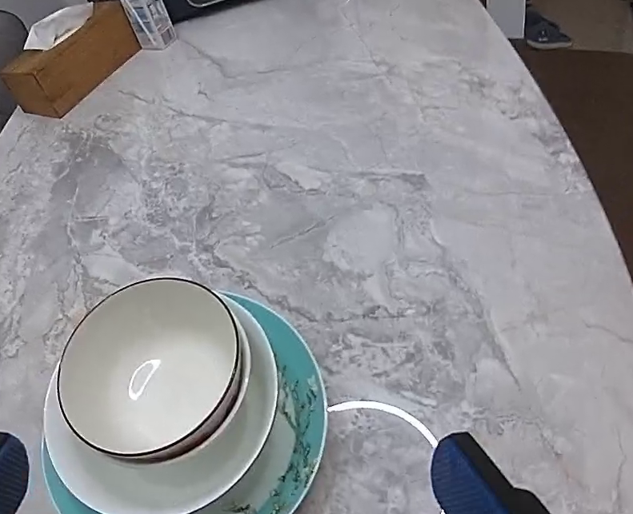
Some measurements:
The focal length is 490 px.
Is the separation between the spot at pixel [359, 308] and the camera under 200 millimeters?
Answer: Nope
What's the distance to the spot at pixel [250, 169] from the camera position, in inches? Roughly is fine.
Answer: About 20 inches from the camera.
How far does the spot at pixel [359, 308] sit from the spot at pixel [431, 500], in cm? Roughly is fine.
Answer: It comes to 16 centimeters.
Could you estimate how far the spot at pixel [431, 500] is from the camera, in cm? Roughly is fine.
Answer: Close to 29 centimeters.
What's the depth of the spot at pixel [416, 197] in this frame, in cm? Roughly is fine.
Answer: Around 46 centimeters.
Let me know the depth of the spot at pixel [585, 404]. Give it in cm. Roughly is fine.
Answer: That's 32 centimeters.
